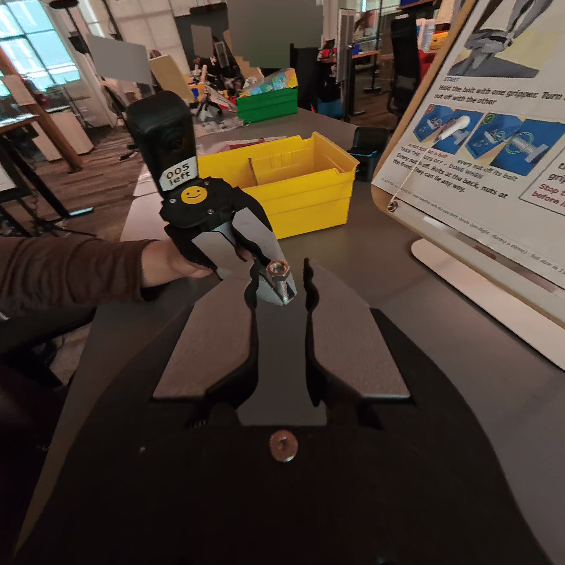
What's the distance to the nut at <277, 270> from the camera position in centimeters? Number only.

18.8

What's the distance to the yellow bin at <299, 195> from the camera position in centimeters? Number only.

35.3

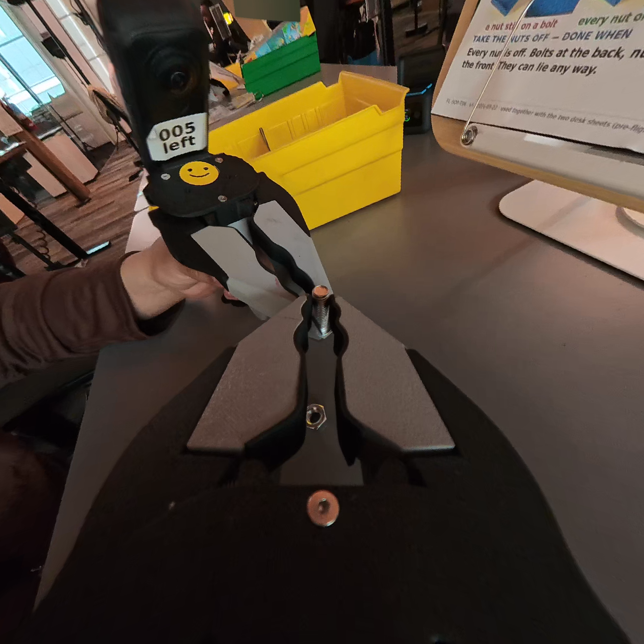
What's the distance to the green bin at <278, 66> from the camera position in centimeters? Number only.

95.6

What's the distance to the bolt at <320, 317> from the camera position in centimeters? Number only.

15.2

